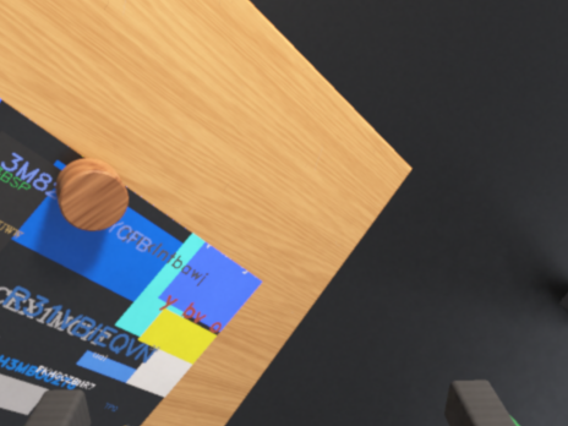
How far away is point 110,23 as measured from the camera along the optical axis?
0.277 metres

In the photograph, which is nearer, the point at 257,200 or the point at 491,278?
the point at 257,200

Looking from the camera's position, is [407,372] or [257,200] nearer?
[257,200]

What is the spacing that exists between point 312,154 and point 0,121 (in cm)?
22.7

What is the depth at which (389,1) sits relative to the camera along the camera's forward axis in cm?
109.2

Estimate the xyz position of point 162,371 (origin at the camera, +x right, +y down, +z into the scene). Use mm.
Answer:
(-108, 140, 398)

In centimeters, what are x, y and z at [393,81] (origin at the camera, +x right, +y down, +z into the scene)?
(28.2, -33.9, 118.8)

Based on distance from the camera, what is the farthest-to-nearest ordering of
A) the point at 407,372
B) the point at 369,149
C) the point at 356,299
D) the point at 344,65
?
the point at 407,372
the point at 356,299
the point at 344,65
the point at 369,149

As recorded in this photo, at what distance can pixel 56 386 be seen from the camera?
1.157 feet

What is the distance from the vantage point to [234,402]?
1.503 ft

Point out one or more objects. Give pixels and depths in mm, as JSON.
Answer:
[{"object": "cylinder", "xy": [91, 195], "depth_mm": 282}]

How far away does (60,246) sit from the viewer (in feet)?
1.027

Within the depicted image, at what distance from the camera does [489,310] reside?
1884 mm

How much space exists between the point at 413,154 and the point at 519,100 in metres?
0.439

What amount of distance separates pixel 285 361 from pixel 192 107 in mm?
1207

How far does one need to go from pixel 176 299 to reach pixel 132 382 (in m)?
0.085

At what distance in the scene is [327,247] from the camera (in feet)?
1.438

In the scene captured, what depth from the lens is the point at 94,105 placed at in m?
0.290
